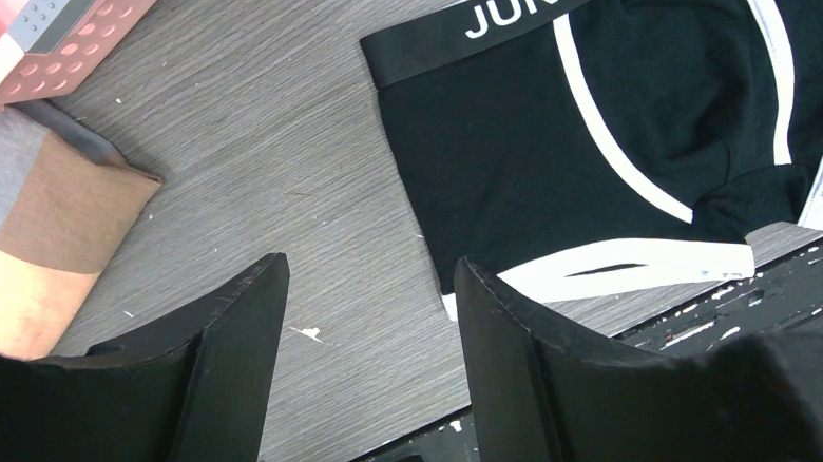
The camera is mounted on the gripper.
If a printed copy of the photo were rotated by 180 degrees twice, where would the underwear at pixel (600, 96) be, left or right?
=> Right
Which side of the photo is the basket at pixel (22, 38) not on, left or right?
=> Right
